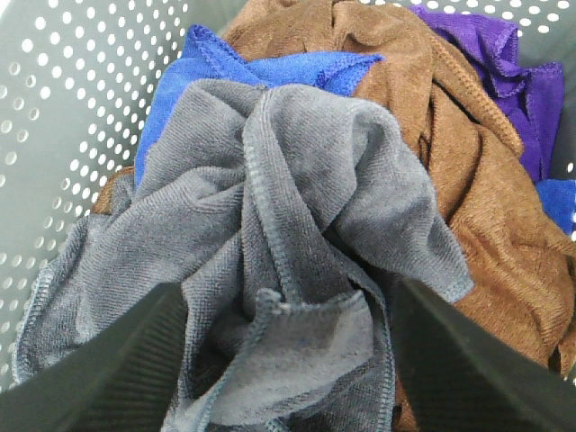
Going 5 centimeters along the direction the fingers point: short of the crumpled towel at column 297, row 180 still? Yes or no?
Yes

